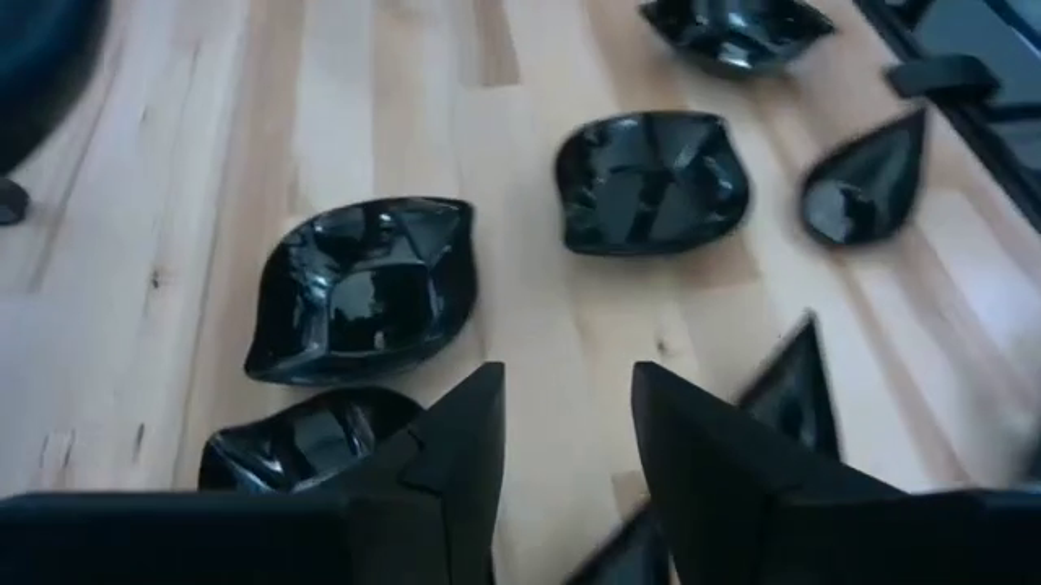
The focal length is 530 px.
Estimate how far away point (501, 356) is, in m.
0.225
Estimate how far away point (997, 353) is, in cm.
22.5
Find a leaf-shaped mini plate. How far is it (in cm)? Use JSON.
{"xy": [862, 186], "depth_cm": 25.4}
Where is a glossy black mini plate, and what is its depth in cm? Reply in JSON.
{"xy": [653, 179], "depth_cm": 24.7}
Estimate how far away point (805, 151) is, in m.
0.283
